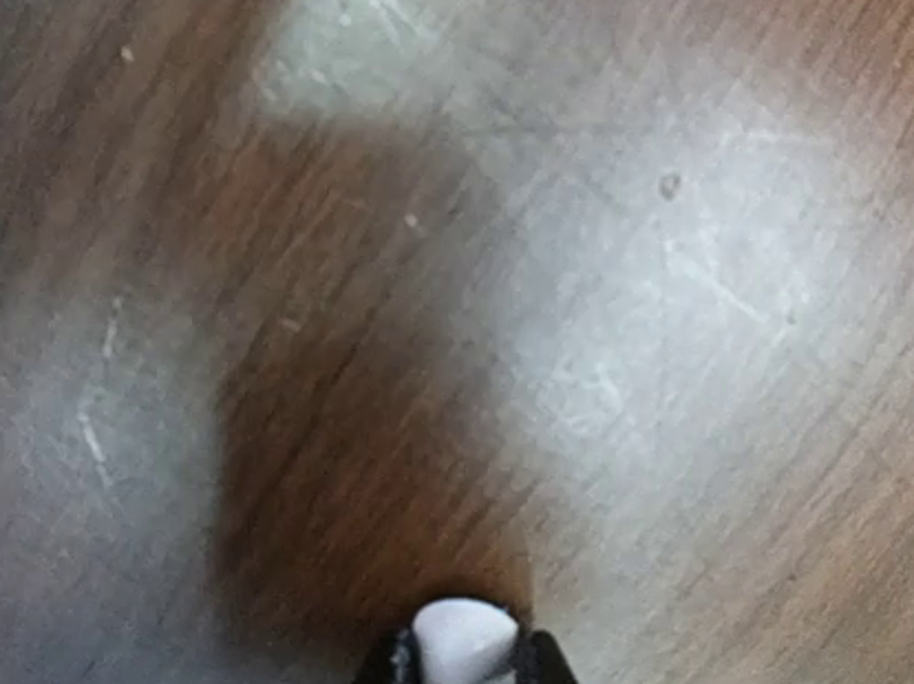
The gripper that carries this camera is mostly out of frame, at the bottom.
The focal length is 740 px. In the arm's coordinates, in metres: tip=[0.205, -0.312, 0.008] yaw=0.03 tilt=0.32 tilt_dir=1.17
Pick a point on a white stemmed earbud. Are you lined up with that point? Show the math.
White stemmed earbud: pixel (466, 636)
Where the gripper would land: (466, 663)
Offset right in the image ≈ 0.000 m
Offset up in the image ≈ 0.005 m
Image right, in the arm's axes = (cos(yaw), sin(yaw)) = (cos(0.03), sin(0.03)) = (1.000, 0.030)
Image up, in the arm's axes = (-sin(yaw), cos(yaw)) = (-0.030, 1.000)
Move = offset right × image right + offset up × image up = 0.000 × (1.000, 0.030) + 0.005 × (-0.030, 1.000) = (0.000, 0.005) m
Target = tip + move = (0.205, -0.312) + (0.000, 0.005) = (0.205, -0.307) m
Length of the move = √(0.000² + 0.005²) = 0.005 m
Lined up (within 0.02 m)? 0.005 < 0.02, so yes
